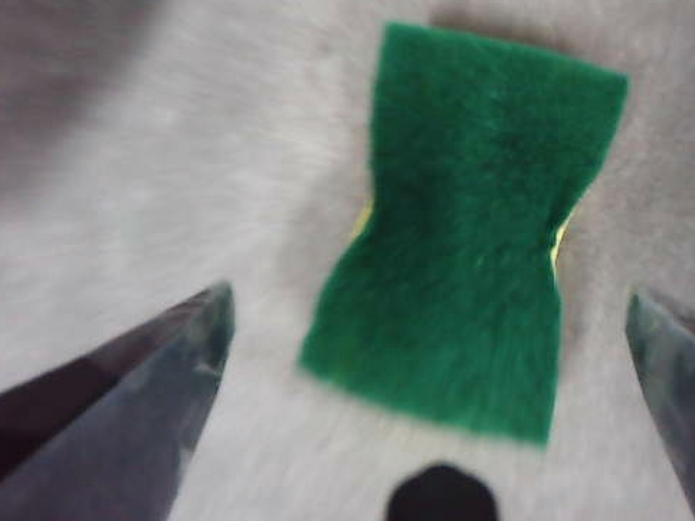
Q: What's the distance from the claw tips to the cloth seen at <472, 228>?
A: About 37 millimetres
